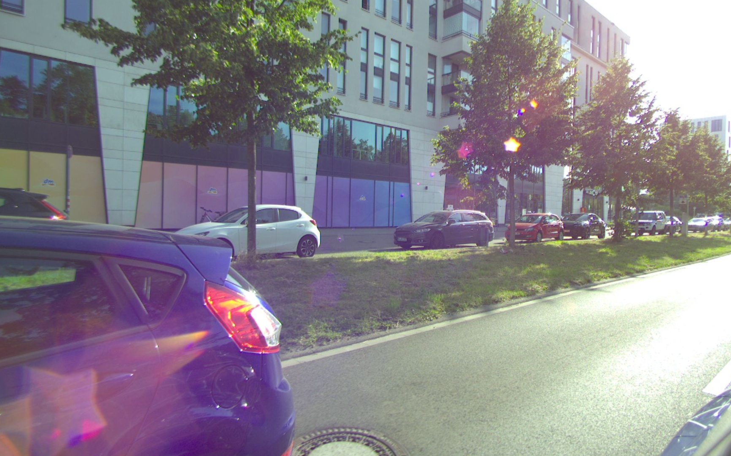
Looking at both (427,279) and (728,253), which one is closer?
(427,279)

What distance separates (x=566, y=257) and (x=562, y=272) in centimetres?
362

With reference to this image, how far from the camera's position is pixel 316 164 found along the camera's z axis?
985 inches

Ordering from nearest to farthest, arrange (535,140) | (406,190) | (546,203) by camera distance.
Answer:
(535,140), (406,190), (546,203)

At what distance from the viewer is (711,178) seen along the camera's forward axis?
109 ft

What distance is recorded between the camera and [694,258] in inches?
593

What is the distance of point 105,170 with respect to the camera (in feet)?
59.5

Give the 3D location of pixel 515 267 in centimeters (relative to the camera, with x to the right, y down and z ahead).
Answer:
(383, 97, 1071)

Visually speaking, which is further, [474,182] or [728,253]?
[728,253]

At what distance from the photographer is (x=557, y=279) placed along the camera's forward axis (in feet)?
29.9

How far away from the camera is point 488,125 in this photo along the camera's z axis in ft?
48.1

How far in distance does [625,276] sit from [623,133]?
1436 centimetres

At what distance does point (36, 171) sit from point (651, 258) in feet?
75.2

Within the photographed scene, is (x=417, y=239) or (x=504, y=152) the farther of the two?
(x=417, y=239)

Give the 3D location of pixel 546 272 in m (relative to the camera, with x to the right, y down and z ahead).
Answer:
(4.33, 1.03, 10.04)

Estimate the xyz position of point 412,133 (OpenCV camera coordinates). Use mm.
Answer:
(3430, -6612, 30091)

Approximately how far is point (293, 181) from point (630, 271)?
17.6 m

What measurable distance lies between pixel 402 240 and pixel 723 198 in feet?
108

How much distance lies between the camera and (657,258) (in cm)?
1390

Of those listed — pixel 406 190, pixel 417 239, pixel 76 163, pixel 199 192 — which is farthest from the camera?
pixel 406 190

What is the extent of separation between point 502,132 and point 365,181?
13355 mm

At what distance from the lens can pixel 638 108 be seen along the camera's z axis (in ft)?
66.7

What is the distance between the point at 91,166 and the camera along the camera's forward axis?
58.9ft
